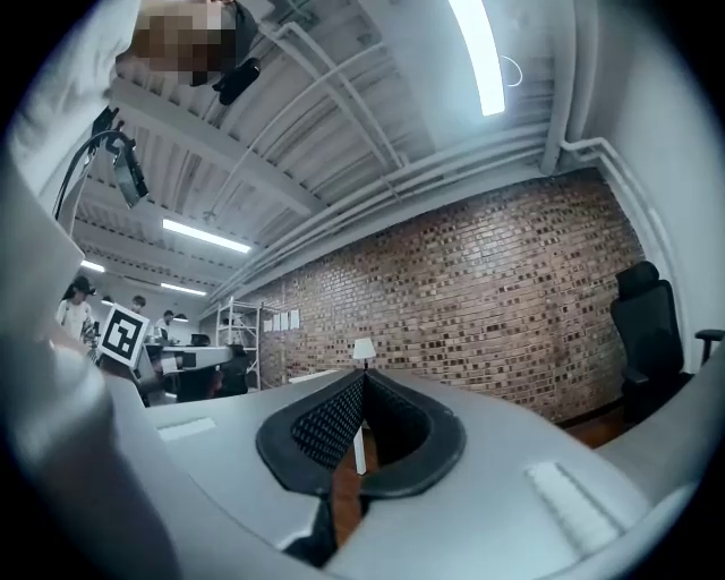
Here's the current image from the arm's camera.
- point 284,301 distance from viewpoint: 282cm
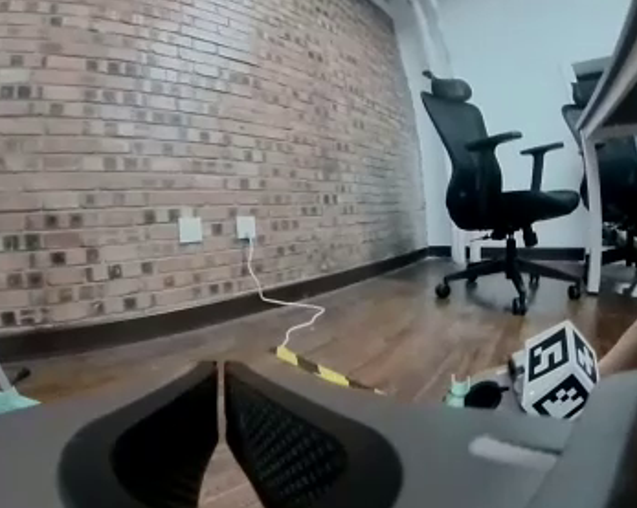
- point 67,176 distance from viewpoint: 58cm
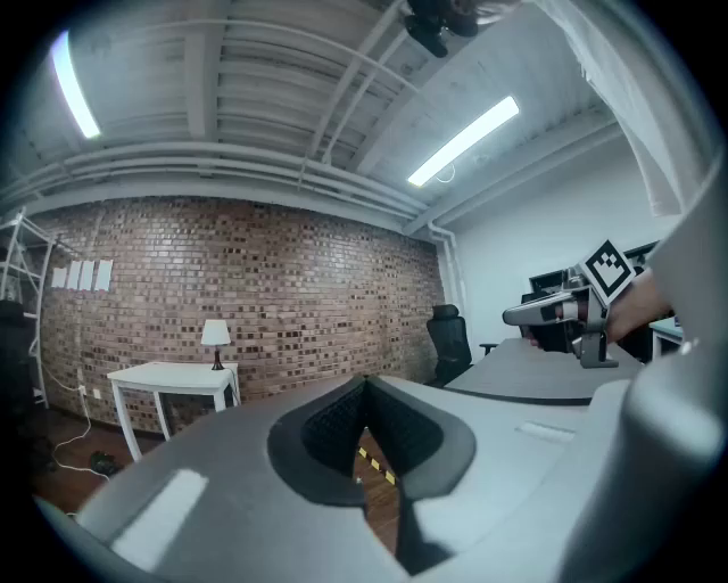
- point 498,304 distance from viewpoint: 205cm
